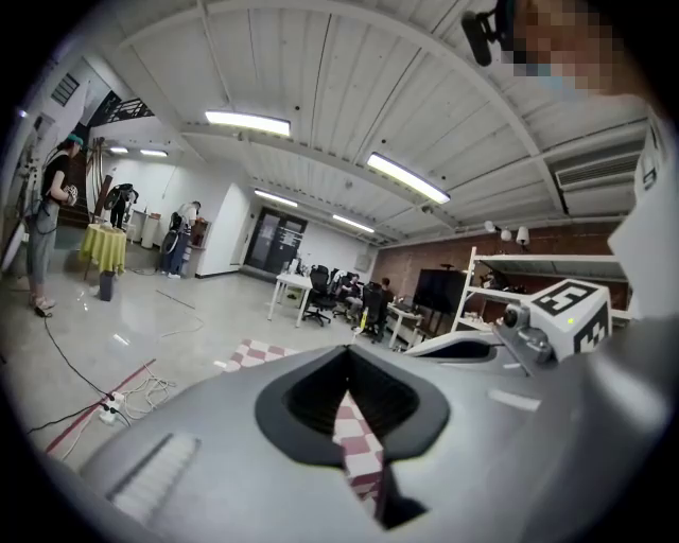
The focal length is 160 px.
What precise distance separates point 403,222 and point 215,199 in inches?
181.13

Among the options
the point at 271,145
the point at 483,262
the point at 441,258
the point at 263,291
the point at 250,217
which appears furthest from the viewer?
the point at 250,217

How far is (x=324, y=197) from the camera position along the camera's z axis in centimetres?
399.3

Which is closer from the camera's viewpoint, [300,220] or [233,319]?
[233,319]

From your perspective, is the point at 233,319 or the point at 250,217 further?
the point at 250,217

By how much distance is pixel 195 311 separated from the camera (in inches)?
68.70

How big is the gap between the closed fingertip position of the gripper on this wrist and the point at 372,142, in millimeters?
2463

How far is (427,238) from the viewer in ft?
12.240

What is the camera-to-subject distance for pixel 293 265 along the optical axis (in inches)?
141.80

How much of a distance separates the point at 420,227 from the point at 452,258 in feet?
4.374

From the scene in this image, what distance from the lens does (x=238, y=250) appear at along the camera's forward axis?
4483mm

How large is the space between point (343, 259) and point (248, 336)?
3.628 meters

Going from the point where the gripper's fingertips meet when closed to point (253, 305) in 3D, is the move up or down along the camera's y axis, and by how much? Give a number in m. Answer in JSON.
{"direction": "down", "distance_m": 0.645}

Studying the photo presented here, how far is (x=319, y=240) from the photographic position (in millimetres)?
4875

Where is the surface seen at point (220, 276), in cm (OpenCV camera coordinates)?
(-335.2, 17.5, 380.6)

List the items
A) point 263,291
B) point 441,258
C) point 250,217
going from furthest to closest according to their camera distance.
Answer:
point 250,217 → point 263,291 → point 441,258

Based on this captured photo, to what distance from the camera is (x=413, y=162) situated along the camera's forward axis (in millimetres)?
1898

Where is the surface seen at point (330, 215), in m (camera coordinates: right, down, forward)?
(-0.328, -1.646, 4.689)

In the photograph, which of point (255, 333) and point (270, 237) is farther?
point (270, 237)

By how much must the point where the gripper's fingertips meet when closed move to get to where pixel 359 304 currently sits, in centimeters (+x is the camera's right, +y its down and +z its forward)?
(42.1, 79.0, 367.0)

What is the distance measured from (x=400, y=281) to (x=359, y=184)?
9.156 ft

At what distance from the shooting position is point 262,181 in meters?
3.769

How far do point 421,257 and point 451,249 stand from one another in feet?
2.937

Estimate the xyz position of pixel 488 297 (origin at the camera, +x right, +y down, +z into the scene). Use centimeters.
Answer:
(209.3, 39.2, 178.2)

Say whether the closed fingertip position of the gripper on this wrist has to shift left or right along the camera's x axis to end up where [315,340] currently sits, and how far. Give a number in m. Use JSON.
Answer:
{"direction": "left", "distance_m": 0.417}

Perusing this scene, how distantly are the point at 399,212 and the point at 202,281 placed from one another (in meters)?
4.741

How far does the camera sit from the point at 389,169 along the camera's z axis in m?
1.689
